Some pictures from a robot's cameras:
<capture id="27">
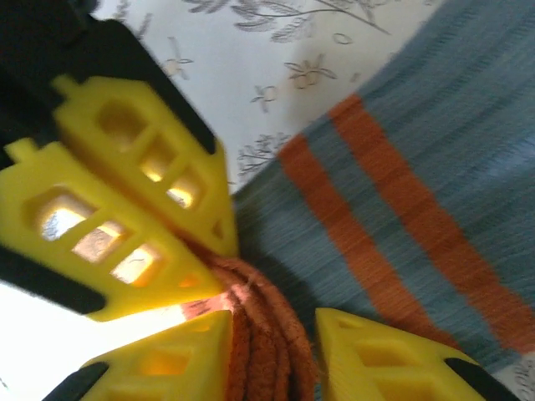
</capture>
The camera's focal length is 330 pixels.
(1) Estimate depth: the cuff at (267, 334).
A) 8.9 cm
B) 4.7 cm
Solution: A
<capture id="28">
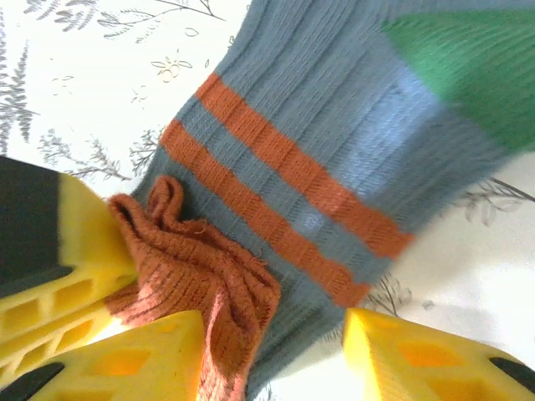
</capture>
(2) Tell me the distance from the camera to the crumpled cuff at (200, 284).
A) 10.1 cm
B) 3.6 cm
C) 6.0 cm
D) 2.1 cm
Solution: A
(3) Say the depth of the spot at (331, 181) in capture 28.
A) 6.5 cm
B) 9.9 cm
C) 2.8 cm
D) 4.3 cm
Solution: B
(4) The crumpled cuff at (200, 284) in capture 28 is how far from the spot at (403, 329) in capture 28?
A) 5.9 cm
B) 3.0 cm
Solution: A
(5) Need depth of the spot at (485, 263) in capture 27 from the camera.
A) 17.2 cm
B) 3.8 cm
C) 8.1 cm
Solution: C
